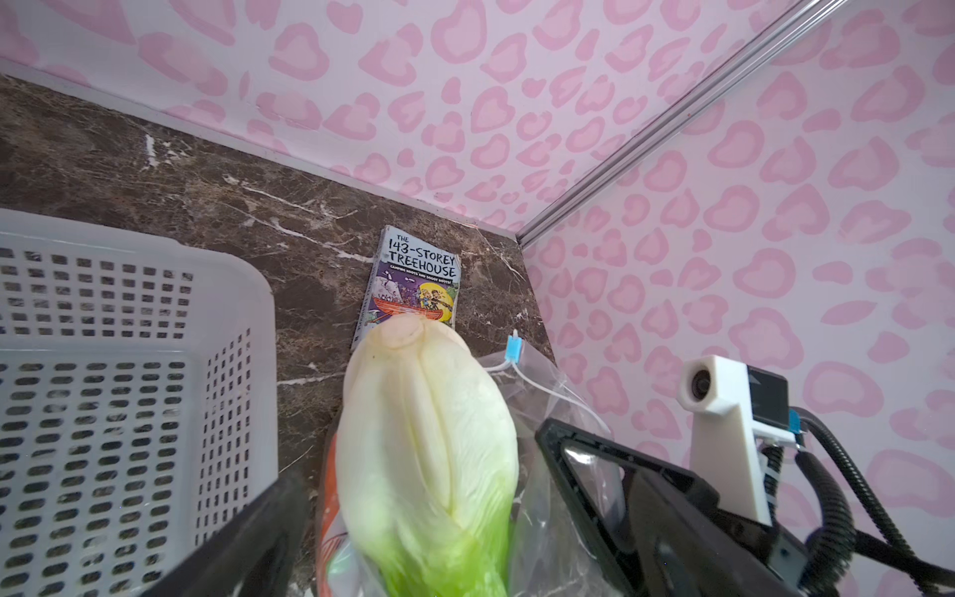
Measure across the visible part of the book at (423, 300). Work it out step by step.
Real size ≈ 13.0 cm
Opposite edges: (368, 287), (455, 309)
Size in pixels = sqrt((455 - 368)^2 + (309 - 287)^2) = 90 px
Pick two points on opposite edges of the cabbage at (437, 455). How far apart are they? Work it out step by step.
Real size ≈ 9.3 cm
Opposite edges: (335, 455), (517, 455)
Size in pixels = 517 - 335 = 182 px
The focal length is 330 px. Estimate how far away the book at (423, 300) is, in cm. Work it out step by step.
Depth = focal length * real size / size in pixels = 330 * 13.0 / 90 = 47.7 cm
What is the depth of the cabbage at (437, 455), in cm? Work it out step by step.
Depth = focal length * real size / size in pixels = 330 * 9.3 / 182 = 16.9 cm
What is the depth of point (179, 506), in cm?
25.3
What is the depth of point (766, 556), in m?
0.14
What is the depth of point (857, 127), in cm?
45.1
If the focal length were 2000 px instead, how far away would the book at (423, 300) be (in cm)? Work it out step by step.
Depth = focal length * real size / size in pixels = 2000 * 13.0 / 90 = 288.9 cm
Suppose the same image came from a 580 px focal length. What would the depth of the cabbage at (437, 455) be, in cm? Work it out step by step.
Depth = focal length * real size / size in pixels = 580 * 9.3 / 182 = 29.6 cm
